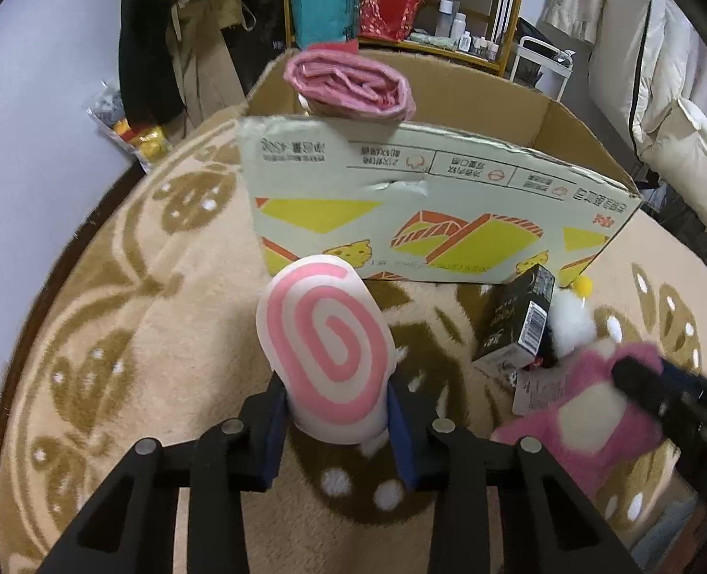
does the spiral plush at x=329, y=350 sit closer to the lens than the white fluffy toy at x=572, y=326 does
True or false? true
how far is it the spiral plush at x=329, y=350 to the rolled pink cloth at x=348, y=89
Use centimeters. 9cm
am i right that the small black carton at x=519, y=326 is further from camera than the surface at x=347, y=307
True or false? true
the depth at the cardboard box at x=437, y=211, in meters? 0.14m
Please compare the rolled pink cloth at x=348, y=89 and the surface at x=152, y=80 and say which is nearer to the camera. the rolled pink cloth at x=348, y=89
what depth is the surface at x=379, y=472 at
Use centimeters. 14cm
